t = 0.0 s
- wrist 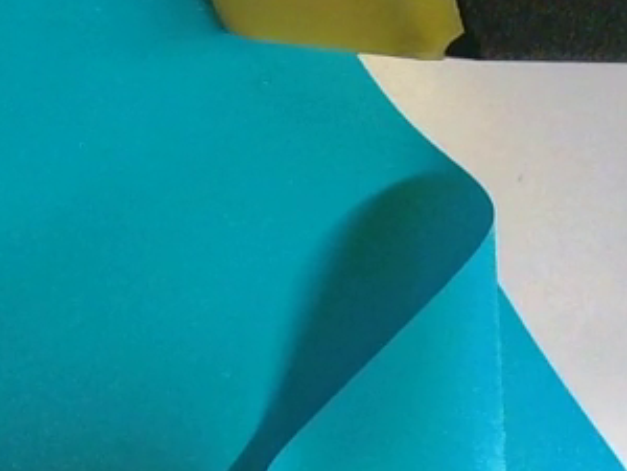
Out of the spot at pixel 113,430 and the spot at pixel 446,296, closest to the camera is the spot at pixel 113,430.
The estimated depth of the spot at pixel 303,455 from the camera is 103 mm.
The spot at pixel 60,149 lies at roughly 95 mm from the camera.
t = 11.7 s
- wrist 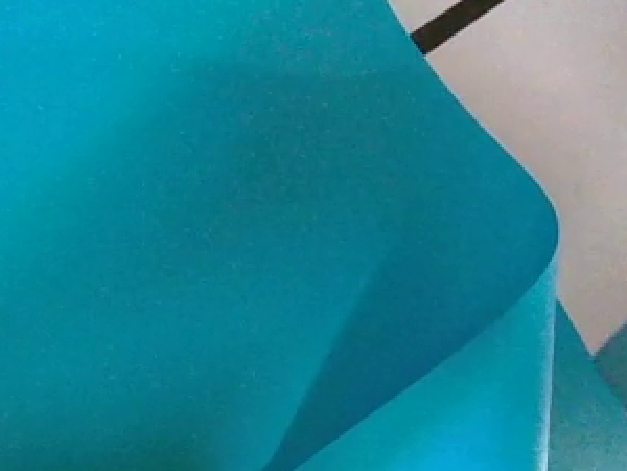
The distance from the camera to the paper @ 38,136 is 92 mm.
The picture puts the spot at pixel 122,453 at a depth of 89 mm.
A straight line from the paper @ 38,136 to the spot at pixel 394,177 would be 51 mm long.
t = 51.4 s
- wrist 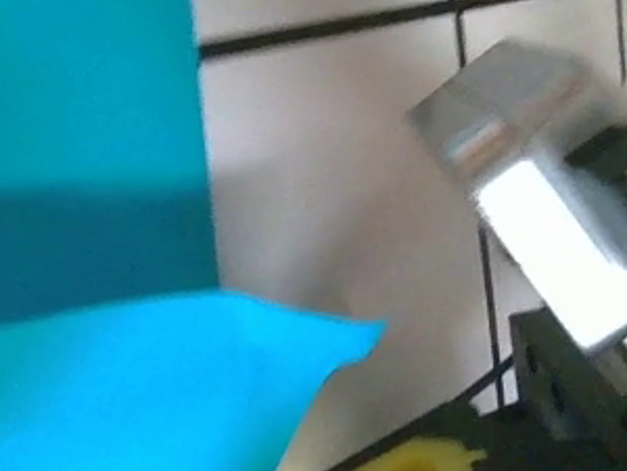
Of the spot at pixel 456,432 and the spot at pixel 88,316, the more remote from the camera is the spot at pixel 456,432.
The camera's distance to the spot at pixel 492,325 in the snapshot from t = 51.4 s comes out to 235 mm.
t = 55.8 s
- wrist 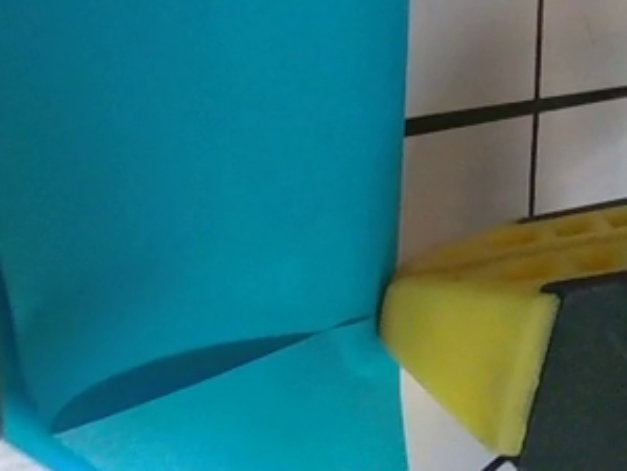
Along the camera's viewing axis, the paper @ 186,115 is 126 mm out.
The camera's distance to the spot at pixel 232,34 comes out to 133 mm.
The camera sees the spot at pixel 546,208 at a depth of 249 mm.
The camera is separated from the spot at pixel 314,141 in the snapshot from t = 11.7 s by 113 mm.
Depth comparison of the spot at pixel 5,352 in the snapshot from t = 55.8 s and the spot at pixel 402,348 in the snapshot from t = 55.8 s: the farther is the spot at pixel 402,348 in the snapshot from t = 55.8 s.
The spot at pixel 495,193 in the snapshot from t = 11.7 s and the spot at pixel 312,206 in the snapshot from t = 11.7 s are 35 mm apart.
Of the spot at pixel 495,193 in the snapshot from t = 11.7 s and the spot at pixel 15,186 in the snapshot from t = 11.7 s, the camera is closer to the spot at pixel 15,186 in the snapshot from t = 11.7 s.
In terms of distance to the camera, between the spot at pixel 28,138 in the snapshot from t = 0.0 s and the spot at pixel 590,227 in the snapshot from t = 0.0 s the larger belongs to the spot at pixel 590,227 in the snapshot from t = 0.0 s.
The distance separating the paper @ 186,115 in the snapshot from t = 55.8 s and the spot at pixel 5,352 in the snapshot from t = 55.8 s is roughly 45 mm.
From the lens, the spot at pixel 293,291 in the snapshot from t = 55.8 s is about 152 mm away.
